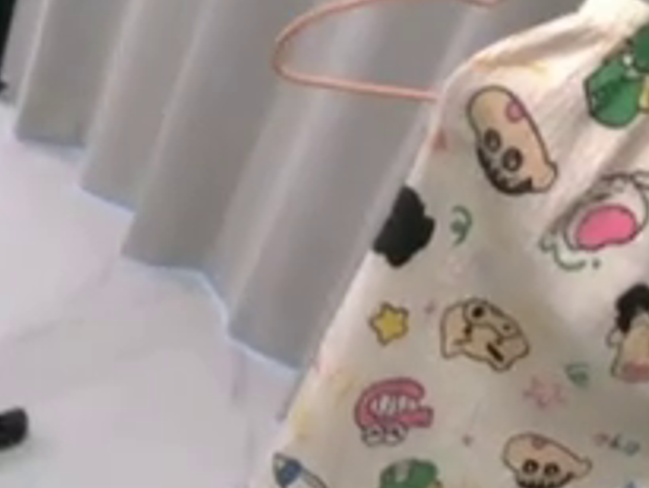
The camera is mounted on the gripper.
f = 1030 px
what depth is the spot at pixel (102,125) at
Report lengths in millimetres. About 1802 mm.
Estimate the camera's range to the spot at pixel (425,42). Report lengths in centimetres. Close to 138.2 cm.
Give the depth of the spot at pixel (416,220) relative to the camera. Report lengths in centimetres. About 52.0 cm from the camera.
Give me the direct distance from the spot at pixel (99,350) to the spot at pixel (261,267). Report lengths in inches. They're about 11.2 in apart.
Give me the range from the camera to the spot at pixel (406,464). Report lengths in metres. Its depth is about 0.595 m.
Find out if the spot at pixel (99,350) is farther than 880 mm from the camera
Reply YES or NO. YES
